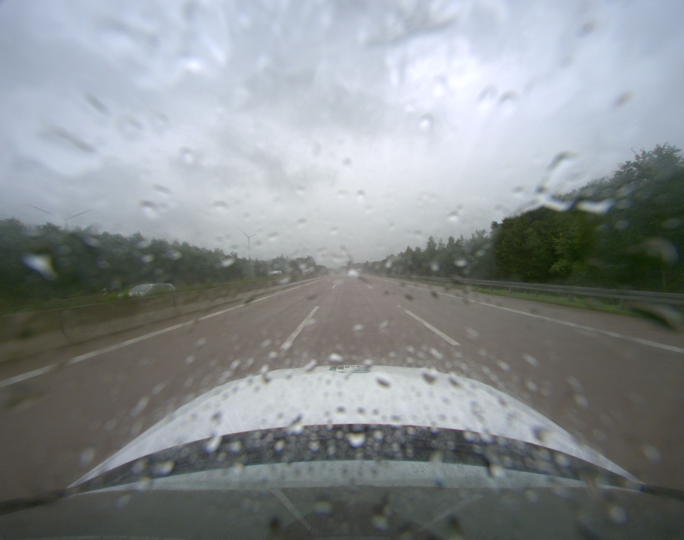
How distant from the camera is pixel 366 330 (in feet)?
21.4

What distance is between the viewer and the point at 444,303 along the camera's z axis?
37.4 ft

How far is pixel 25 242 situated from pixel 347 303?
62.6 metres

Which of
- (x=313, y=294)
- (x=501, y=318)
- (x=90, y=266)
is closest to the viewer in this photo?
(x=501, y=318)

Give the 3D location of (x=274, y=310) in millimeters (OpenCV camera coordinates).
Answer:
(-2914, 1678, 10328)

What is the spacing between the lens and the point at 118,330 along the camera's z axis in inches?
259

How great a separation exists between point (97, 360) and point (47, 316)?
1.86 meters

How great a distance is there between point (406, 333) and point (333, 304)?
5771mm

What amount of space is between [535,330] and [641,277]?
1146 inches

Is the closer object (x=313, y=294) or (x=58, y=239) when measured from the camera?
(x=313, y=294)

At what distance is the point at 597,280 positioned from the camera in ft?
73.6

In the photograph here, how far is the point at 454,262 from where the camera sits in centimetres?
5835

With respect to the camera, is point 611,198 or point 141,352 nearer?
point 141,352

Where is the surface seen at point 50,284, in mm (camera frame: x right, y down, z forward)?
(-54279, 2952, 46835)

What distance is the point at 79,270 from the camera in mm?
50716

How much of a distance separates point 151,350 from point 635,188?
33290mm

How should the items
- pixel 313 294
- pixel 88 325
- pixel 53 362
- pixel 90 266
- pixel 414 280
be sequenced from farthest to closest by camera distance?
pixel 90 266 > pixel 414 280 > pixel 313 294 > pixel 88 325 > pixel 53 362

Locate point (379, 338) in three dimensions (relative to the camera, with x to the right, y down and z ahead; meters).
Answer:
(0.73, 1.57, 5.80)

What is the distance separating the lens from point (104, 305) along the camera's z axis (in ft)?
21.1

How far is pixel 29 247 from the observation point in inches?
1676

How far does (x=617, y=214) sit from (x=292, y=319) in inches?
1065

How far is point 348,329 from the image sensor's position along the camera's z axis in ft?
21.8

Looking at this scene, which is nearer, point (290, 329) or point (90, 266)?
point (290, 329)
